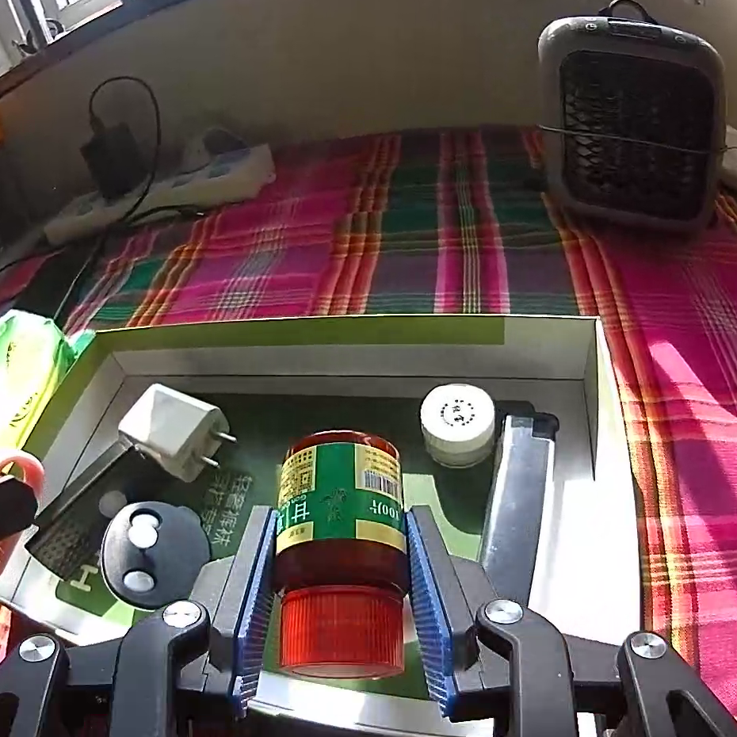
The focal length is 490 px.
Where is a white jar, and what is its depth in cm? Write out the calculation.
Pixel: (459, 421)
Edge pixels: (458, 383), (458, 467)
Size in the image = 467 - 383 = 84 px
Real size ≈ 3.1 cm
Distance from the camera = focal length * real size / size in the image = 490 * 3.1 / 84 = 18.1 cm
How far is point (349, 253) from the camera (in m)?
0.297
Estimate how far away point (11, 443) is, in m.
0.212
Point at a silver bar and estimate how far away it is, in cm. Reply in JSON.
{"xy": [521, 500], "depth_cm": 15.3}
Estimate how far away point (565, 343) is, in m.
0.177
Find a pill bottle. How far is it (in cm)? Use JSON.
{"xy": [339, 540], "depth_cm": 9.9}
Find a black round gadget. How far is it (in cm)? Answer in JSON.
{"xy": [152, 551], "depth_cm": 16.2}
